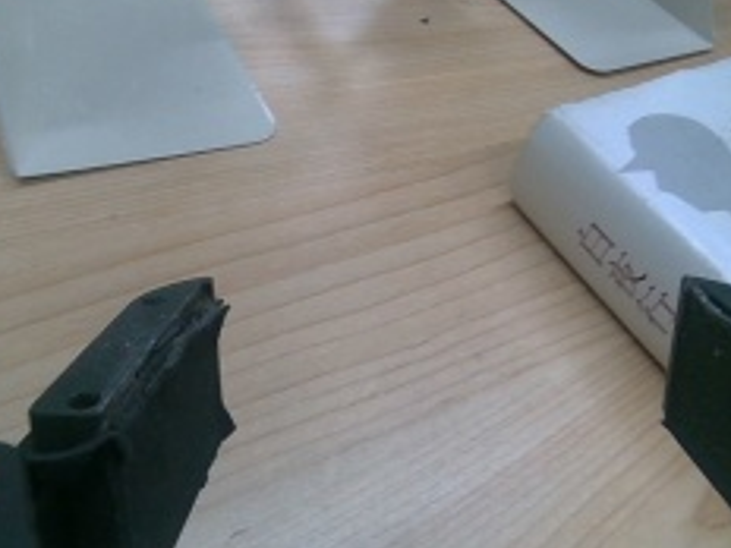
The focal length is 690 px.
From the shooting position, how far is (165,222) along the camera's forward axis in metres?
0.204

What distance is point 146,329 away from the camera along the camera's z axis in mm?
79

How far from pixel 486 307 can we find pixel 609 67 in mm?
156

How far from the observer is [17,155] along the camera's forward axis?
0.207 m

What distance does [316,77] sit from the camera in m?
0.262

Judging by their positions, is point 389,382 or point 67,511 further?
point 389,382

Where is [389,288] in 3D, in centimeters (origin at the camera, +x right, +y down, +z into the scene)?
(0.7, 0.4, 20.3)

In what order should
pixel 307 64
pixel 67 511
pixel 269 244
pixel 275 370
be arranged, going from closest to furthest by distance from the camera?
pixel 67 511 → pixel 275 370 → pixel 269 244 → pixel 307 64

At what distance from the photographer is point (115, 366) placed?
0.071 meters

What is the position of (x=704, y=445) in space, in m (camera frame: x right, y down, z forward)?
(0.044, 0.022, 0.087)

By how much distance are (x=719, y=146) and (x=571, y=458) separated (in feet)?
0.351

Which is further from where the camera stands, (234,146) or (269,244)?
(234,146)

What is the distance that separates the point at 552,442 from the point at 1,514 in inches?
5.88

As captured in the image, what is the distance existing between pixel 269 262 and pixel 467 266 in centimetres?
6.1

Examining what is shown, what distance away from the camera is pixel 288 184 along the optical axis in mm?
223

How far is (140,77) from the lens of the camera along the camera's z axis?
242mm

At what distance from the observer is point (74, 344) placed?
0.173 metres

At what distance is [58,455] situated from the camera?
0.062 m

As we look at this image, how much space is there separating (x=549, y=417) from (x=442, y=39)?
18.0cm

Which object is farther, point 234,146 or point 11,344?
point 234,146

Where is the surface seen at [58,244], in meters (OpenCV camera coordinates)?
(-0.086, -0.008, 0.192)

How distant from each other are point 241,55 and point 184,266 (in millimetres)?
106

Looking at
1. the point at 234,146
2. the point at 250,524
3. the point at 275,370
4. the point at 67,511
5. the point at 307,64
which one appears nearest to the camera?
the point at 67,511
